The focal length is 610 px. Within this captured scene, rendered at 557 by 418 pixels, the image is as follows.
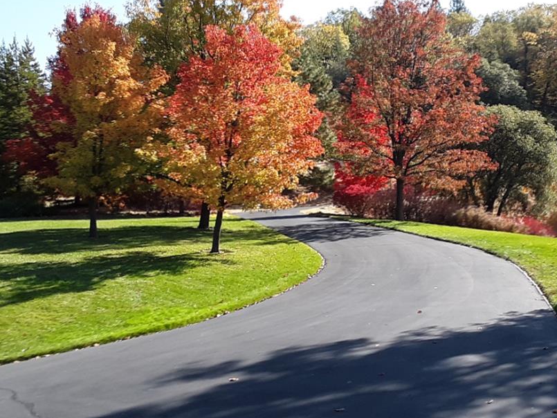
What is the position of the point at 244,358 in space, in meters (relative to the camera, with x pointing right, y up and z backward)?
(-0.47, -2.16, -8.98)

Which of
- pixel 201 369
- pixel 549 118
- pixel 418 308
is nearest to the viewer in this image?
pixel 201 369

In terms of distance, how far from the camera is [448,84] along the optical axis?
2959cm

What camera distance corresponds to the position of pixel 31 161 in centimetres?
2898

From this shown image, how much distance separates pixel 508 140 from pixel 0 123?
112 ft

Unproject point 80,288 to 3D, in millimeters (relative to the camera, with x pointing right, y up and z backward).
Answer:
(-4844, -1943, -15728)

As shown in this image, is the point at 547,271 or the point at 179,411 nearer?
the point at 179,411

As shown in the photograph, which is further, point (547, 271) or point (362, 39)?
point (362, 39)

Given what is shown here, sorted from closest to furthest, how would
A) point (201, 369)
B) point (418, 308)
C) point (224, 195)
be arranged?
point (201, 369), point (418, 308), point (224, 195)

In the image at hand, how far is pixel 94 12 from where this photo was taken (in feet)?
95.7

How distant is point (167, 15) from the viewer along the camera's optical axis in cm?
2929

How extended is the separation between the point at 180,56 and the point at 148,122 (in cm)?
779

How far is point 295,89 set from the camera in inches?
794

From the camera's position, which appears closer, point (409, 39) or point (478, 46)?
point (409, 39)

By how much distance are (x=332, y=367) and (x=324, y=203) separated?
128ft

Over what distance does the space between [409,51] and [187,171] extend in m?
17.0

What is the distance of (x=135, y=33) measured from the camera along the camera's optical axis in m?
30.4

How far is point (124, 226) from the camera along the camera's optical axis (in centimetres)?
2976

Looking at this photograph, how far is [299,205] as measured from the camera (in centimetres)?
4713

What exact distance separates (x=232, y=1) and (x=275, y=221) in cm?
1113

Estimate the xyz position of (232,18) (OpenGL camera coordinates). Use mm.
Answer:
(-2114, 8883, -28371)

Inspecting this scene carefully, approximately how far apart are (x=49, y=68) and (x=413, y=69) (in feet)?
84.2

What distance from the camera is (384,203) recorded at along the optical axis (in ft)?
108
